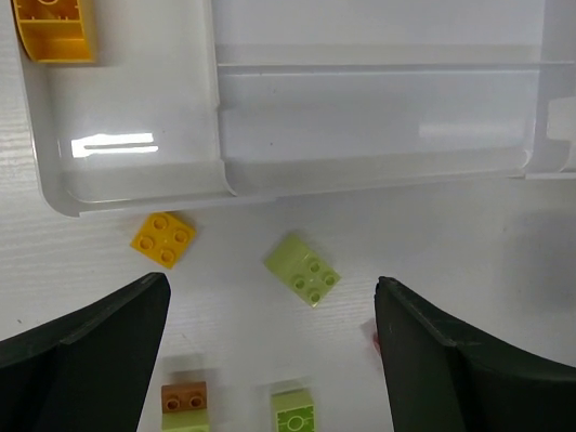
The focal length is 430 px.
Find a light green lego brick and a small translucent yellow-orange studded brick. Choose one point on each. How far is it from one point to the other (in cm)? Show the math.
Light green lego brick: pixel (295, 262), depth ≈ 30.8 cm
Small translucent yellow-orange studded brick: pixel (165, 237), depth ≈ 28.0 cm
Difference across the image ≈ 8.8 cm
Depth difference = 30.8 − 28.0 = 2.8 cm
Straight-line distance = √(difference across the image² + depth difference²) = √(8.8² + 2.8²) = 9.2 cm
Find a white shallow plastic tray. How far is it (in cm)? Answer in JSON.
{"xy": [238, 87], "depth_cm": 28.4}
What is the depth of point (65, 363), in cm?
8.3
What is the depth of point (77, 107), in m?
0.266
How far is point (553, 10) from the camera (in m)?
0.318
